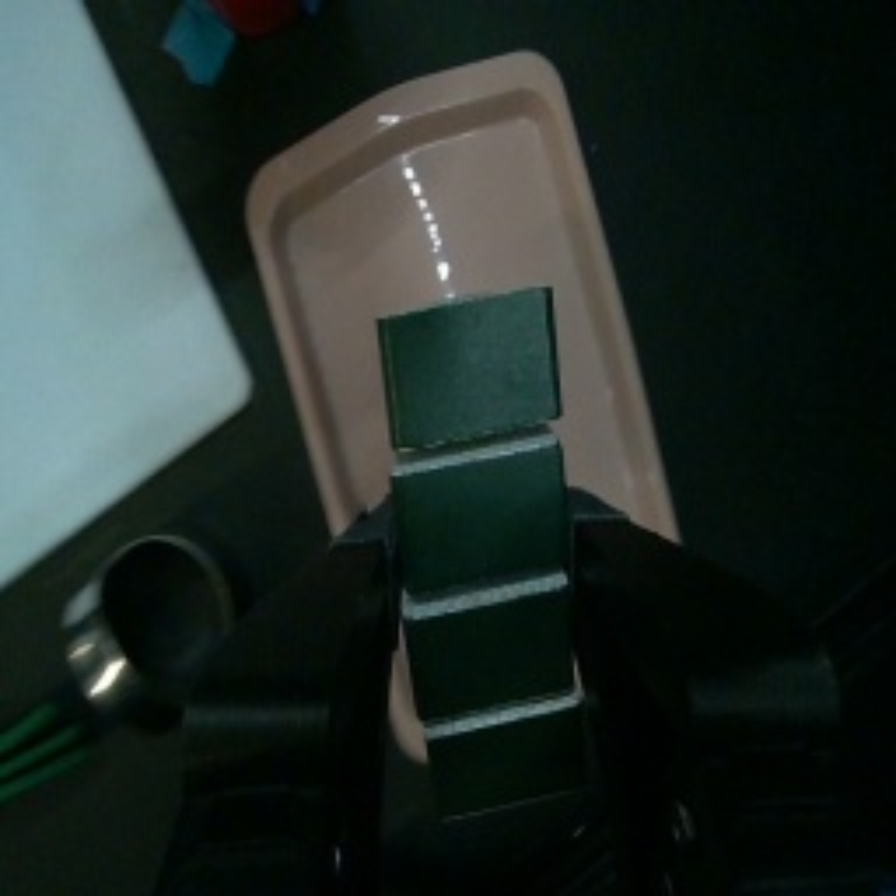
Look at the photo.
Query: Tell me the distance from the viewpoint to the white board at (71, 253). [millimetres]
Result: 233
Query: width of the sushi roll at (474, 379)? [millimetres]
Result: 29
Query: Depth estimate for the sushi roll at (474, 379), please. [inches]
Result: 3.8
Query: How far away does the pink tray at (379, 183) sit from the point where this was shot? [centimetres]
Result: 24.9
